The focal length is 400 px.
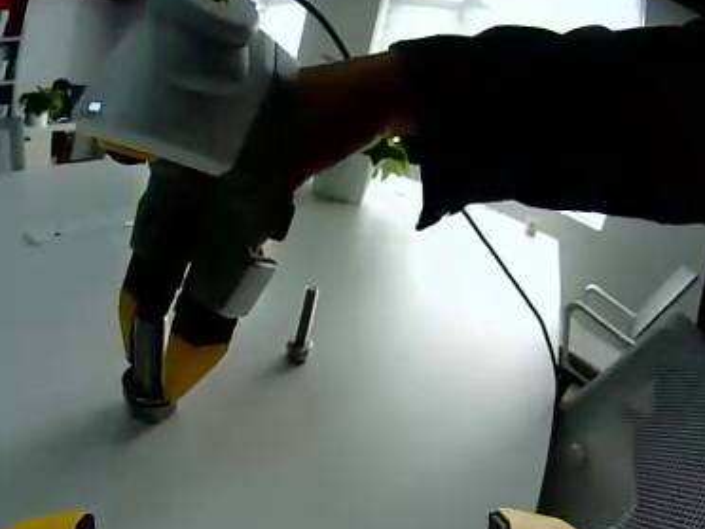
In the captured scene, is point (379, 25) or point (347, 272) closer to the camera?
point (347, 272)

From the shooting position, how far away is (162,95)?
11.7 cm

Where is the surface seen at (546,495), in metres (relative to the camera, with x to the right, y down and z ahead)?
(0.167, 0.172, 0.257)

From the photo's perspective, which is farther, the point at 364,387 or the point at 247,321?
the point at 247,321

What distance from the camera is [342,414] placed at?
10.38 inches

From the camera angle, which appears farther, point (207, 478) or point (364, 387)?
point (364, 387)

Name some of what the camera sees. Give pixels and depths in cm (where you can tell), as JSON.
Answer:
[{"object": "large bolt", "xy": [148, 395], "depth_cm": 20.0}, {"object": "small bolt", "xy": [300, 340], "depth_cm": 30.5}, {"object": "mesh chair", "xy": [675, 452]}]

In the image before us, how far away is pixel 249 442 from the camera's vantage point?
213 mm

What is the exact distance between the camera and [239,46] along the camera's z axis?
124 millimetres

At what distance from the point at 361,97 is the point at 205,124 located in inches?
3.34

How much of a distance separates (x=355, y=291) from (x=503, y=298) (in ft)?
1.005

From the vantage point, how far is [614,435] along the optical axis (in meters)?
0.262

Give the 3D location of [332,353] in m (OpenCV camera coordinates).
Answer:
(-0.016, 0.076, 0.335)

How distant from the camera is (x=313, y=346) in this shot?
337 millimetres

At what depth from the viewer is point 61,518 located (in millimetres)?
68

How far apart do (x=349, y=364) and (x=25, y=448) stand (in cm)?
25.0

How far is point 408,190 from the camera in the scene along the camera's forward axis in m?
1.543

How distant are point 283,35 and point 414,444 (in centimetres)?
355.0
